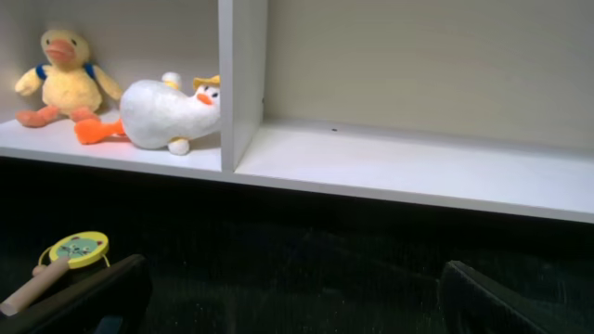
Q: If the robot's leftward approach in the camera view was meant to end in line with the white duck at <168, 117>, which error did it make, stopped short or overshot?
A: Stopped short
Q: Suppose an object were set at the exact midpoint of the white duck at <168, 117> and the yellow plush duck at <69, 77>. Would it show up right of the white duck at <168, 117> in the image?
A: No
